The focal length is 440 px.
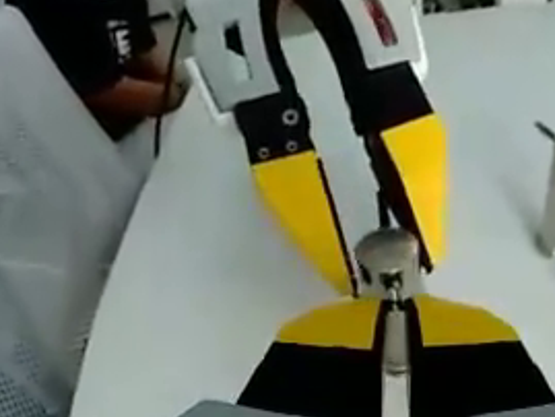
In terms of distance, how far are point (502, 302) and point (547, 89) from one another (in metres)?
0.218

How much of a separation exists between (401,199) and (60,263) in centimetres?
21.9

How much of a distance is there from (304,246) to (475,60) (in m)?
0.325

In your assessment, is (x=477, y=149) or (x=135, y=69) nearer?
(x=477, y=149)

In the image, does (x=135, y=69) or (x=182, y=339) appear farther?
(x=135, y=69)

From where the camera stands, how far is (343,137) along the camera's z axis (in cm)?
30.9

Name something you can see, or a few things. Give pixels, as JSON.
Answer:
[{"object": "thin cotter pin", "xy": [397, 337]}]

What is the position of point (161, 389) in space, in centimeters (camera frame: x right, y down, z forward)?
(-5.4, 8.2, 18.0)

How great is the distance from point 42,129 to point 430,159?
249mm

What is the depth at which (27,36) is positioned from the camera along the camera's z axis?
0.254 metres

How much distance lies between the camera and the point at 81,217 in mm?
276

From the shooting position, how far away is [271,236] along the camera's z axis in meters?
0.244

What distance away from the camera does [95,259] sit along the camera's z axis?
27.4 centimetres

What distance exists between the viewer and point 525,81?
1.019 feet

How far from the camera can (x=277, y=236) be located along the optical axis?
0.797ft

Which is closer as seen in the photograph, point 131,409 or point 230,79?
point 230,79

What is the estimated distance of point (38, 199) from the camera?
253 millimetres

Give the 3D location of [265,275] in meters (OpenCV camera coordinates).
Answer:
(-0.007, 0.034, 0.222)
